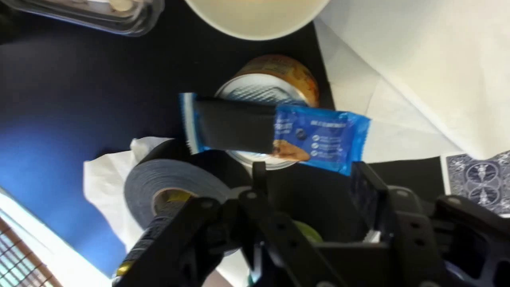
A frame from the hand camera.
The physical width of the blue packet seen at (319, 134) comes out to 0.039 metres.
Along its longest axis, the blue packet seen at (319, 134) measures 0.057 metres.
